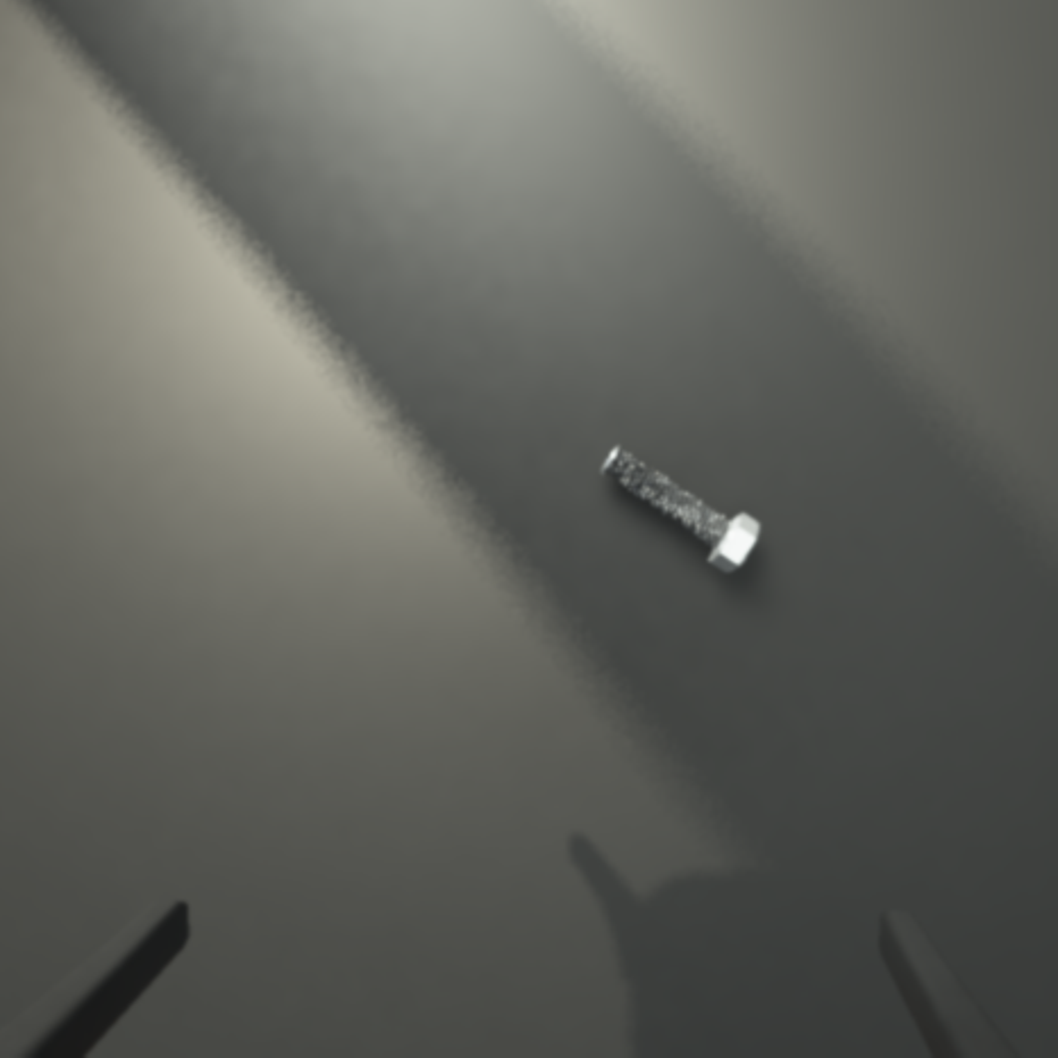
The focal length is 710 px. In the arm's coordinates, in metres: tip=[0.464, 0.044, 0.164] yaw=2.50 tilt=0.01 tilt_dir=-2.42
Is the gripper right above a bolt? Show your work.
Bolt: at (689, 511)
Where the gripper would land: (585, 672)
Error right in the image ≈ 0.025 m
Error up in the image ≈ 0.042 m
Image right, in the arm's axes = (cos(yaw), sin(yaw)) = (cos(2.50), sin(2.50)) = (-0.801, 0.598)
Image up, in the arm's axes = (-sin(yaw), cos(yaw)) = (-0.598, -0.801)
Move = error right × image right + error up × image up = 0.025 × (-0.801, 0.598) + 0.042 × (-0.598, -0.801) = (-0.045, -0.019) m
Target = tip + move = (0.464, 0.044) + (-0.045, -0.019) = (0.419, 0.025) m
Length of the move = √((-0.045)² + (-0.019)²) = 0.049 m
Lined up (within 0.02 m)? 0.049 ≥ 0.02, so no
